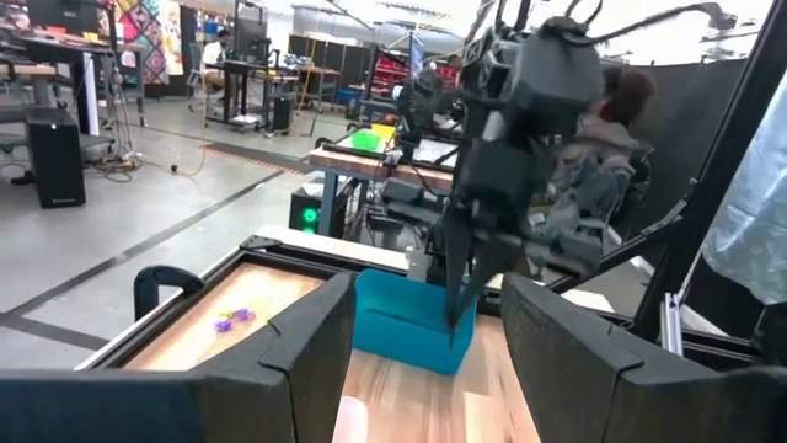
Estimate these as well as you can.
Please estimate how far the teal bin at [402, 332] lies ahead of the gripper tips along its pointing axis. ~35.4 centimeters
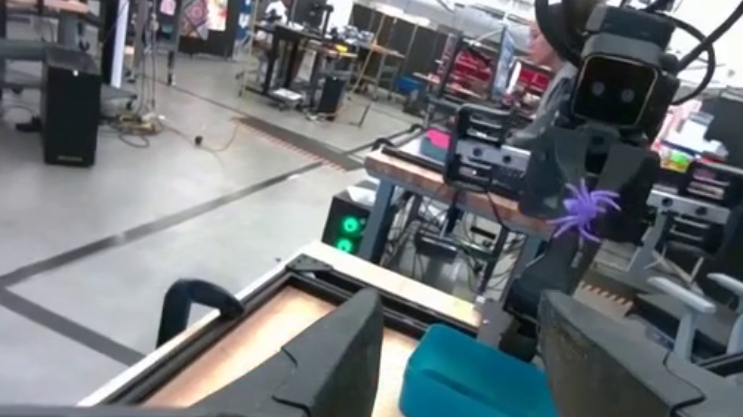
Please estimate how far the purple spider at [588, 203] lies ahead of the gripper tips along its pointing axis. ~14.4 centimeters
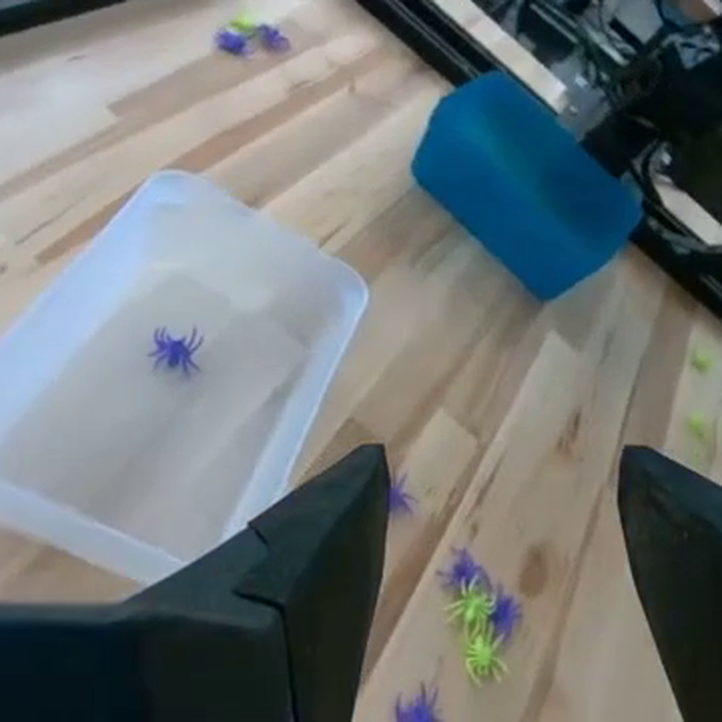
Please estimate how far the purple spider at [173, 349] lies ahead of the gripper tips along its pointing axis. ~24.1 centimeters
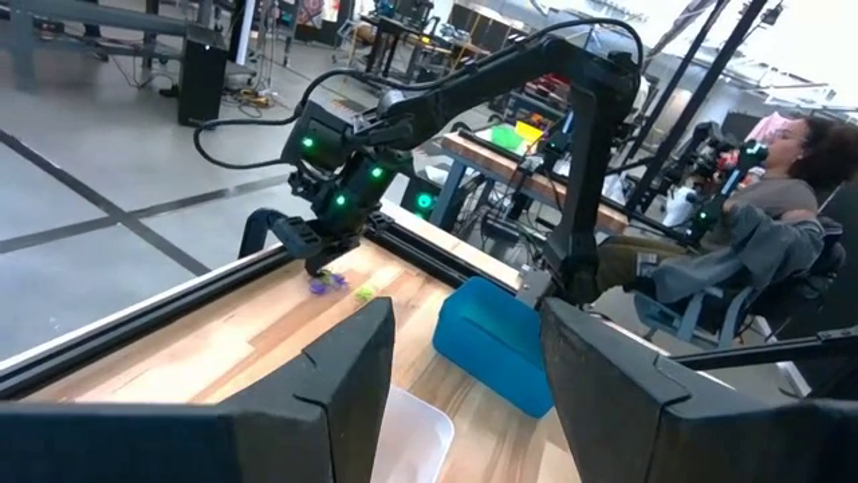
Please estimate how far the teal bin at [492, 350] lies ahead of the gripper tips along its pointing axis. ~35.4 centimeters
